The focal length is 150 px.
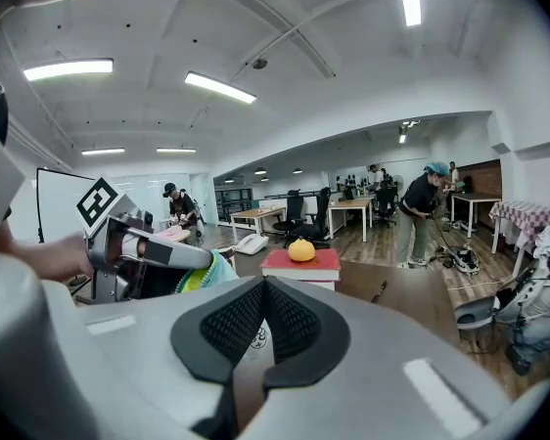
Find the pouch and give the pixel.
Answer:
[201, 273]

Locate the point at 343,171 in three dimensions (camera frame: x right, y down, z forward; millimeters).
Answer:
(2560, -1775, 5073)

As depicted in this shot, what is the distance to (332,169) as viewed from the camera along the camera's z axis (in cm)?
508.6

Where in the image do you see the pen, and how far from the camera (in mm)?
(379, 292), 450 mm

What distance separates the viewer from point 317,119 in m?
2.545

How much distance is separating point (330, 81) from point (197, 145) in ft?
15.715

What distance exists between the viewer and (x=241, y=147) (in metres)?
4.067

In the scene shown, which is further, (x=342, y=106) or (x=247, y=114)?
(x=247, y=114)

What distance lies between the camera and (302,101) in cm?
256.4

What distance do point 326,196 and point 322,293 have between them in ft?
7.993

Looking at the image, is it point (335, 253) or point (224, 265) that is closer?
point (224, 265)

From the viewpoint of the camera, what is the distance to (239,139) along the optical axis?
13.092 feet

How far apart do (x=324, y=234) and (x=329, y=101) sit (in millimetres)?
2544

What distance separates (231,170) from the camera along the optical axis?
15.318 feet

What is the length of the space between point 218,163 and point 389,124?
511.4cm

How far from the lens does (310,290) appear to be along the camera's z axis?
0.287 feet

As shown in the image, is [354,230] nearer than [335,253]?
No

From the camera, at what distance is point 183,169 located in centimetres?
459.0

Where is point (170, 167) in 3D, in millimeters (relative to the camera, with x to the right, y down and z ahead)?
(-3625, -1773, 4242)
